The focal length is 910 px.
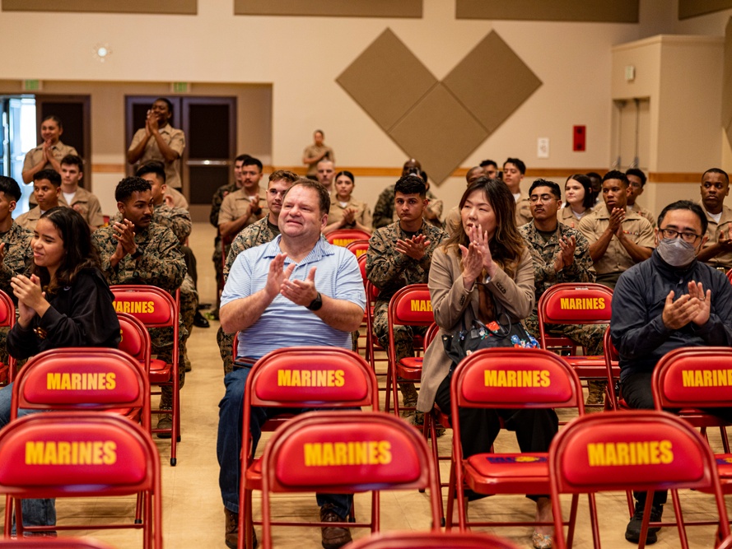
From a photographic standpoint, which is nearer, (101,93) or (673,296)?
(673,296)

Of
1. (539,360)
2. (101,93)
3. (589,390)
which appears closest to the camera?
(539,360)

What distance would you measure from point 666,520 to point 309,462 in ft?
6.88

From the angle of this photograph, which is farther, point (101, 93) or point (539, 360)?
point (101, 93)

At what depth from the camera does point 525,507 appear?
421 cm

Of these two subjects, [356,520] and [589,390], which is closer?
[356,520]

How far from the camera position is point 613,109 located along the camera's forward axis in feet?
46.1

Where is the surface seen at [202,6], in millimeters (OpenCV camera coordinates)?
(-2349, -3837, 13066)

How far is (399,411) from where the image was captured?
540 centimetres

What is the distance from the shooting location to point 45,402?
3.40 m

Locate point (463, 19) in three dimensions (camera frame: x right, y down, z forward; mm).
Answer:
(1455, -3793, 13603)

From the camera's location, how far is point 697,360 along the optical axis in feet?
11.7

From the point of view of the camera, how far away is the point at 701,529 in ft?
13.1

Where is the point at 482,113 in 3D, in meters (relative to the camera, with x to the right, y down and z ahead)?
(1.75, -2.43, 13.78)

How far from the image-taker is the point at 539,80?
13801 millimetres

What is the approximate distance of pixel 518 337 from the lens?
158 inches

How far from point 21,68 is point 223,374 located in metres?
8.23

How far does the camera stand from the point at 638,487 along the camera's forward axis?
276cm

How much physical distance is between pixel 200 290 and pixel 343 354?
700cm

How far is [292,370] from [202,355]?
398 centimetres

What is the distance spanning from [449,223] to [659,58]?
6.95 metres

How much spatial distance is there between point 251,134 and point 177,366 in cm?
1240

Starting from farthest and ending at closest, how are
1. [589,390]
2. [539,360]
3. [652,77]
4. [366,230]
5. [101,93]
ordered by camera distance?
[101,93]
[652,77]
[366,230]
[589,390]
[539,360]
